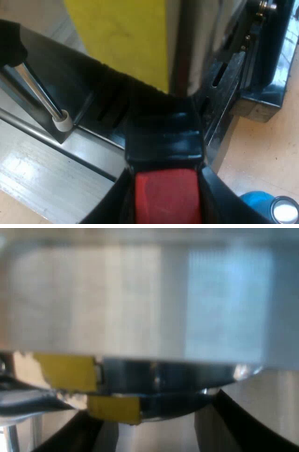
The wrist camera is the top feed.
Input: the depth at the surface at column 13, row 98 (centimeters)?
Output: approximately 19.3cm
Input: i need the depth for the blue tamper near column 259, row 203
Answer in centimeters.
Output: approximately 25.3cm
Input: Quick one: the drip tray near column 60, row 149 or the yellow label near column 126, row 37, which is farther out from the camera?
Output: the drip tray
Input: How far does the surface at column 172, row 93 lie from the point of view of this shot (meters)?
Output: approximately 0.064m
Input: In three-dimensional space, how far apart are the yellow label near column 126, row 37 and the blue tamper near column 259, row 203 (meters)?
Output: approximately 0.240m
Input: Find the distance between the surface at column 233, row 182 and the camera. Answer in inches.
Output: approximately 11.4in
